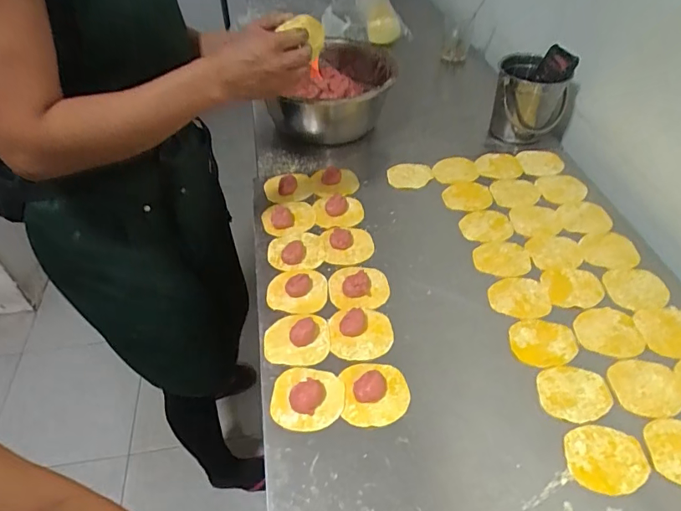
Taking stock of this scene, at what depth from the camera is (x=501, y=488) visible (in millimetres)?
479

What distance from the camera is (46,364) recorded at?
164.7 centimetres

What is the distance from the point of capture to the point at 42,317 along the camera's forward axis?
5.294ft

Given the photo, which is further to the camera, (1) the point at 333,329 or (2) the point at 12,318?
(2) the point at 12,318

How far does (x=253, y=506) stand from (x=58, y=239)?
2.865ft

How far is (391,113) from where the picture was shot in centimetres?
87.8

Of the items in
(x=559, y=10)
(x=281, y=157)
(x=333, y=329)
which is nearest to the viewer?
(x=333, y=329)

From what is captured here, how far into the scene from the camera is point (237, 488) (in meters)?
1.222

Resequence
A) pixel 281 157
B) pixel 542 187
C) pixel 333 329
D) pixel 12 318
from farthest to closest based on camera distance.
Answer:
1. pixel 12 318
2. pixel 281 157
3. pixel 542 187
4. pixel 333 329

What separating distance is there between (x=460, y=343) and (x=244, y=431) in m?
0.975

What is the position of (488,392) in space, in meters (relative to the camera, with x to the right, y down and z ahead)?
(0.176, 0.162, 0.554)

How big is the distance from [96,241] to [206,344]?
0.897ft

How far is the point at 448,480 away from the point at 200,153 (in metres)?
0.666

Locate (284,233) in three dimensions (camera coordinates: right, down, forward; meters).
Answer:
(-0.089, -0.035, 0.745)

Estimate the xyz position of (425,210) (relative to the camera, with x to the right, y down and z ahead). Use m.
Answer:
(0.140, -0.074, 0.774)

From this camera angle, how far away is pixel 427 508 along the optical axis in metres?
0.466

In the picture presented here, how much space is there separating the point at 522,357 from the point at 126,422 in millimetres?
1489

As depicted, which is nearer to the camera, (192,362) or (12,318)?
(192,362)

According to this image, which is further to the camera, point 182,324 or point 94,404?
point 94,404

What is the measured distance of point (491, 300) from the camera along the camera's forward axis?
0.645 meters

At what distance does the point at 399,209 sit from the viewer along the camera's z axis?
2.566ft

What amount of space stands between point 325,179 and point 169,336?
0.386 metres

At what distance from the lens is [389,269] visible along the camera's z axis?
69.6 centimetres
